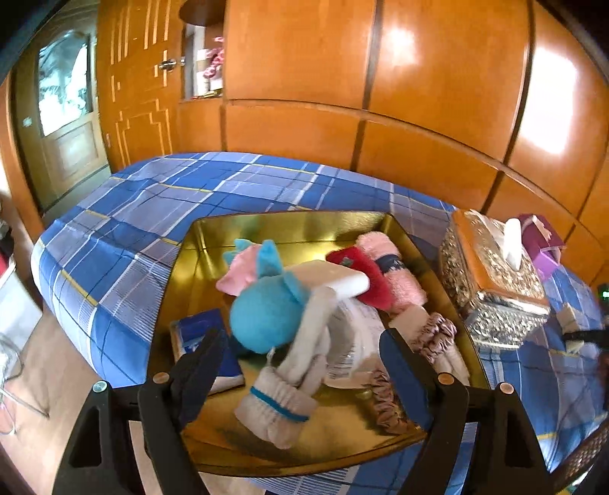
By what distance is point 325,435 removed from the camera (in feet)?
0.527

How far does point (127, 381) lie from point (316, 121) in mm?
632

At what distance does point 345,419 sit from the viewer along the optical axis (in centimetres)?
17.2

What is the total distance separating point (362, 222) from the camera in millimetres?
327

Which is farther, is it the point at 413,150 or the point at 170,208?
the point at 413,150

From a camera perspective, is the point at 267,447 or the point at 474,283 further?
the point at 474,283

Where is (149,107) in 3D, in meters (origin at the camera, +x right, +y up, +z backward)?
(-0.894, 0.927, -0.917)

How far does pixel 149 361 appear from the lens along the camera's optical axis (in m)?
0.145

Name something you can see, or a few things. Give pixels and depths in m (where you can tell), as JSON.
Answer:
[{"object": "ornate tissue box", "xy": [491, 274], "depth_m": 0.174}, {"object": "gold tray", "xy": [304, 224], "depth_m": 0.318}, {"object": "mauve scrunchie", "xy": [437, 335], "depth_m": 0.184}, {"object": "blue plush toy", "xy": [262, 316], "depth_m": 0.173}, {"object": "pink rolled cloth", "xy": [396, 266], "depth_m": 0.258}, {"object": "purple box", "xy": [540, 243]}]

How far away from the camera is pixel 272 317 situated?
0.567 feet

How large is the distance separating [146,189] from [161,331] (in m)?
0.440

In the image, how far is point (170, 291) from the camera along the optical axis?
8.08 inches

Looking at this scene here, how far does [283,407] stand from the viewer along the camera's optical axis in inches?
5.48

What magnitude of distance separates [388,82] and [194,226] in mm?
508

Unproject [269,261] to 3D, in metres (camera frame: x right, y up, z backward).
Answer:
(-0.030, 0.004, -0.214)

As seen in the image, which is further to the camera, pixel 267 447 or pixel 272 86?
pixel 272 86

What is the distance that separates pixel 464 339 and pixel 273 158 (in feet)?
1.914

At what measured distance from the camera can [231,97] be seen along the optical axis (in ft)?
1.674
